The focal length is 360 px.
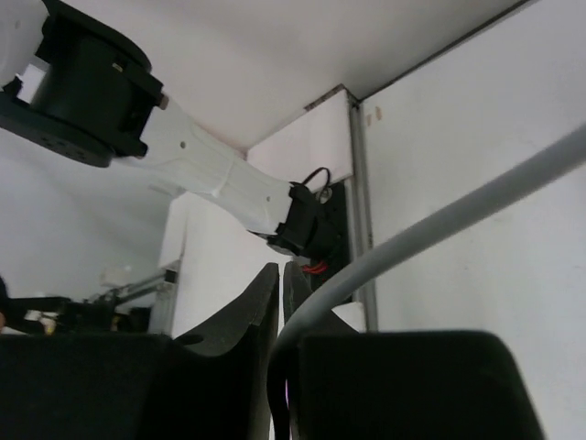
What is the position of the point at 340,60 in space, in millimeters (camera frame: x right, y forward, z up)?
(79, 632, 285)

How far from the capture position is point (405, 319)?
431 mm

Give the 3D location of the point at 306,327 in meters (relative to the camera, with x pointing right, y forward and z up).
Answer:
(0.003, 0.081, -0.024)

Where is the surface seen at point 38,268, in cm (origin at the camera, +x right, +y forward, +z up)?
(-109.4, 152.9, -19.4)

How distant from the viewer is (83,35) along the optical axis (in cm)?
26.6

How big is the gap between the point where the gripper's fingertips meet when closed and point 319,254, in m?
0.37

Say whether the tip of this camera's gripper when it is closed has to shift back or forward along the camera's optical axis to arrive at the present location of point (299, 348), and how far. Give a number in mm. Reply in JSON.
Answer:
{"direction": "back", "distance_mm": 117}

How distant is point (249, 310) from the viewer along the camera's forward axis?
9.2 cm

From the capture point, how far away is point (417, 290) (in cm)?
43.4

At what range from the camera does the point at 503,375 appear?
32mm

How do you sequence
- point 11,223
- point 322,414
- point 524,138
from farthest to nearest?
1. point 11,223
2. point 524,138
3. point 322,414

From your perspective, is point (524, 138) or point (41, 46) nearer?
point (41, 46)

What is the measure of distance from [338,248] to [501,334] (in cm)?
23.3

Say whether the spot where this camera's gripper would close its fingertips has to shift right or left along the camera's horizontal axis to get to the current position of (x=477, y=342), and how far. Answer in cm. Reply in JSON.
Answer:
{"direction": "right", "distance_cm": 2.2}

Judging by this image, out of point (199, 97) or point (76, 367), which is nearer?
point (76, 367)

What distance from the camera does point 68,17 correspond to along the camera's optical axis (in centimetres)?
25.8

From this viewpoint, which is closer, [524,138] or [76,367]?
[76,367]

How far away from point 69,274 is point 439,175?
1.70 meters

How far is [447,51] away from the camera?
533mm

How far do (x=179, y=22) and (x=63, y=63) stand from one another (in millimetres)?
363

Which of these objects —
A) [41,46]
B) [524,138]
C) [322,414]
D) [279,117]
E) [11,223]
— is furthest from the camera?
[11,223]

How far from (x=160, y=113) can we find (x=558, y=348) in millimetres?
408

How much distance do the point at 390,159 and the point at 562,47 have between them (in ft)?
0.77

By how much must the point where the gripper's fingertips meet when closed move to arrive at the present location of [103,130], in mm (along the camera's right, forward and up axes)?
(-141, 124, 89)

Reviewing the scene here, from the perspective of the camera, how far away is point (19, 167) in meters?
0.96

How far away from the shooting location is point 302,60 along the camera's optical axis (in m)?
0.63

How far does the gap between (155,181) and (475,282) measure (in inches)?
34.27
